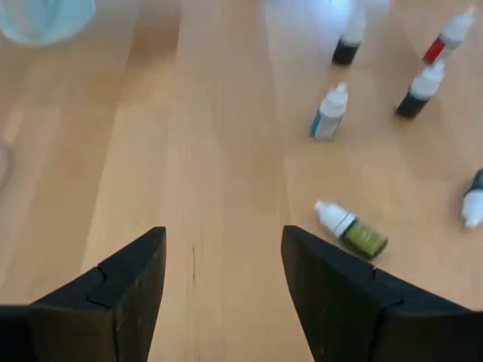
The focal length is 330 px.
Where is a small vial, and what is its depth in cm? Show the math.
Position in the image: (354, 232)
Edges: (316, 204), (381, 251)
Apparent size = sqrt((381 - 316)^2 + (251 - 204)^2) = 80 px
Actual size: about 5.1 cm
Depth = focal length * actual size / apparent size = 330 * 5.1 / 80 = 21.0 cm
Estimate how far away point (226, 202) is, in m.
0.244
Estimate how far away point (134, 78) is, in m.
0.312
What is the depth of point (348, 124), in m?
0.284
